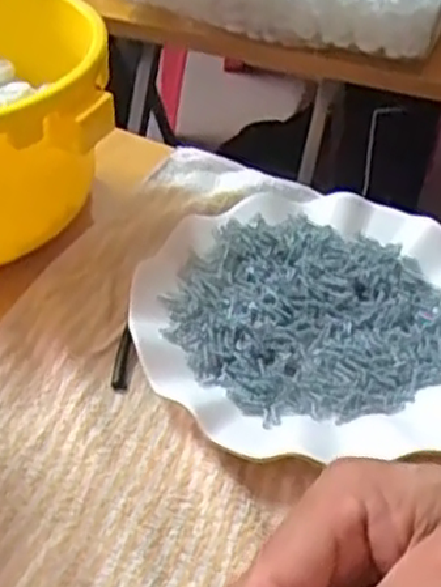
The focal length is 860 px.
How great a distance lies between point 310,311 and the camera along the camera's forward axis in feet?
1.413

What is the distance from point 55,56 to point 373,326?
0.792ft

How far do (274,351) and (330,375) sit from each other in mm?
29

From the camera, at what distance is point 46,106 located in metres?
0.397

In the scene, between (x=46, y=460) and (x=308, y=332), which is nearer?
(x=46, y=460)

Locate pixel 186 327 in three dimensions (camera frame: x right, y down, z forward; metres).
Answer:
(-0.016, 0.017, 0.414)

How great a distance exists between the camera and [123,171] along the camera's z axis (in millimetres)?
559

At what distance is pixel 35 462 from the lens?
1.215 ft

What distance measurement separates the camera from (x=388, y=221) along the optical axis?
0.479 m

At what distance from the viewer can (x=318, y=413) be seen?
0.390 metres

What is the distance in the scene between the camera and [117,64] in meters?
1.064

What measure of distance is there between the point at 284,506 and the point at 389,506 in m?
0.101

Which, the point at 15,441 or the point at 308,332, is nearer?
the point at 15,441

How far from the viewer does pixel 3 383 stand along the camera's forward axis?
0.403m

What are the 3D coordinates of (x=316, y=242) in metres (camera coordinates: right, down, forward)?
(0.051, -0.027, 0.463)

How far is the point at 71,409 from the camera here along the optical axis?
1.267 ft

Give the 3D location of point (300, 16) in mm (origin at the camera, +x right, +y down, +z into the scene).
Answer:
(59, -205, 656)

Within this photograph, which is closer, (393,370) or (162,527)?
(162,527)

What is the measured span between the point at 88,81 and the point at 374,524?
259mm

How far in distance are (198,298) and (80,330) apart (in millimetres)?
61

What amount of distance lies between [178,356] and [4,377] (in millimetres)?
84
